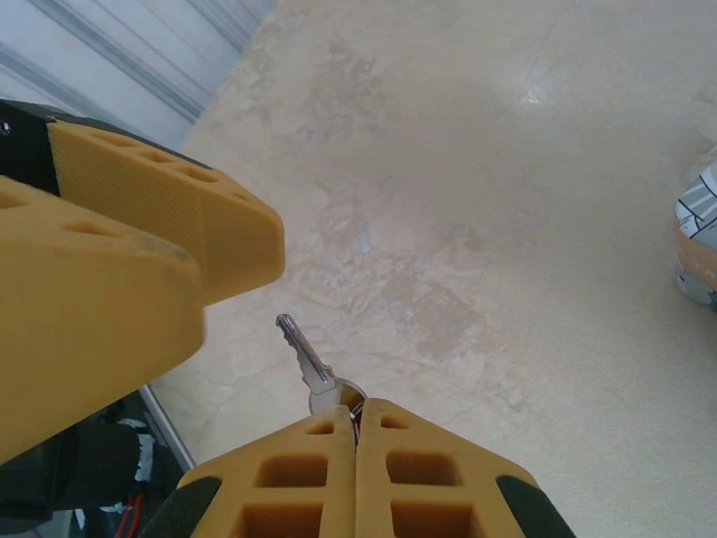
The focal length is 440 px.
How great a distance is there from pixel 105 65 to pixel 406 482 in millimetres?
574

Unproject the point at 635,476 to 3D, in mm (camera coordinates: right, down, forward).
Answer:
(122, 93, 193)

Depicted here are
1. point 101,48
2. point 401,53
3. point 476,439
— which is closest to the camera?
point 476,439

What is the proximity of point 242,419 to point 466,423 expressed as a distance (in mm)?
172

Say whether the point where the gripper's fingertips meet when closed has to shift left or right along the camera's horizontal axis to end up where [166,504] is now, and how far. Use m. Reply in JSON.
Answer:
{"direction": "left", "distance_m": 0.027}

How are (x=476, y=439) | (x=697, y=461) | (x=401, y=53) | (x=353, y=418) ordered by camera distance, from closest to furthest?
1. (x=353, y=418)
2. (x=697, y=461)
3. (x=476, y=439)
4. (x=401, y=53)

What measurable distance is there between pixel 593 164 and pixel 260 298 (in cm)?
25.8

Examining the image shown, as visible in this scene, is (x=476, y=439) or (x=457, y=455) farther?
(x=476, y=439)

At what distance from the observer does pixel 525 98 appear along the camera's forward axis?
0.292 meters

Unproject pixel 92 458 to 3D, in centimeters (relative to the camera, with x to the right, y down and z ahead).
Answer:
(-19.5, 13.9, 31.6)

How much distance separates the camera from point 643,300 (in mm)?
214

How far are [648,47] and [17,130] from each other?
1.025ft

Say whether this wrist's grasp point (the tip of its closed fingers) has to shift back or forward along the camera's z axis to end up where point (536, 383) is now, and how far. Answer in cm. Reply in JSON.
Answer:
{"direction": "forward", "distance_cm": 13.4}

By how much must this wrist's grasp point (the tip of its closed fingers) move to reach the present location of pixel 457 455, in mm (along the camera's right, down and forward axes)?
(15, -6, -24)

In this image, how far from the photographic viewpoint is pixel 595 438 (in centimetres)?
20.5

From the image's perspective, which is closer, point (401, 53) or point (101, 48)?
point (401, 53)

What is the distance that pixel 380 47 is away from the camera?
392 millimetres

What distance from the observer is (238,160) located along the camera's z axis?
17.78 inches

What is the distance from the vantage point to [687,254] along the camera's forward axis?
0.527 ft

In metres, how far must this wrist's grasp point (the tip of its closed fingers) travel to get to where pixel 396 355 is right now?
0.186

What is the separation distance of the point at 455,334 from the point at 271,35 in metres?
0.425

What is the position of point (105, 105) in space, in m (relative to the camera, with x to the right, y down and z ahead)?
(-0.298, -0.190, 0.508)

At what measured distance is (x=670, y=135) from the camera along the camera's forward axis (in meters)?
0.234

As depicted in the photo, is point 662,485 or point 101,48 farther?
point 101,48

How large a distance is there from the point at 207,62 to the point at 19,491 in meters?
0.498

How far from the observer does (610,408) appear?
0.677 ft

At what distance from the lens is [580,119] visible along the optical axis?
0.870 feet
